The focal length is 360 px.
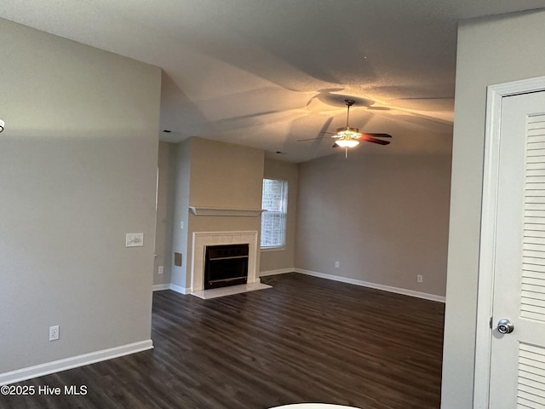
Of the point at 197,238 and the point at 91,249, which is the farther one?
the point at 197,238

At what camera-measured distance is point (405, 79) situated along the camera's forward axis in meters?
3.41

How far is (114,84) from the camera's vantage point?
3330 mm

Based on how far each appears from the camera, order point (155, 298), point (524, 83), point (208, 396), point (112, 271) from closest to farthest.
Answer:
point (524, 83)
point (208, 396)
point (112, 271)
point (155, 298)

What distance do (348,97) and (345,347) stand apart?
285 cm

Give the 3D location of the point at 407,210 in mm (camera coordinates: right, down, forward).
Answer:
(2519, 103, 6656)

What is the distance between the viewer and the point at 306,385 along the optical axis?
2998 mm

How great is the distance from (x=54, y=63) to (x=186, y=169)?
319 centimetres

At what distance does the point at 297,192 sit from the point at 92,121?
5.78m

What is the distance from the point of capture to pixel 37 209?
2.91 meters

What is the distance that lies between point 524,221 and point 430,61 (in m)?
1.61

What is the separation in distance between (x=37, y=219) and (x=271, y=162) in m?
5.46

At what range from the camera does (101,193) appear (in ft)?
10.7

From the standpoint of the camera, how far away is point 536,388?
6.21 ft

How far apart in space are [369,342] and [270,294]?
2352 mm

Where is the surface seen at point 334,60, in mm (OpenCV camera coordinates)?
(539, -1259, 3111)

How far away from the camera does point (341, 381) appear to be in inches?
122

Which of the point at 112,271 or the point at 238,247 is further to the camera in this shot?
the point at 238,247

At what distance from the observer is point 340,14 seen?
2357 mm

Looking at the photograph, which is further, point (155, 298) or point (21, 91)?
point (155, 298)

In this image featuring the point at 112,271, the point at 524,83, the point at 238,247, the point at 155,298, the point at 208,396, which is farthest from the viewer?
the point at 238,247

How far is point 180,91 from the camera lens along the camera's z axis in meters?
4.17

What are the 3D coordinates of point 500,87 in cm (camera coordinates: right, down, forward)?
(132, -68, 207)
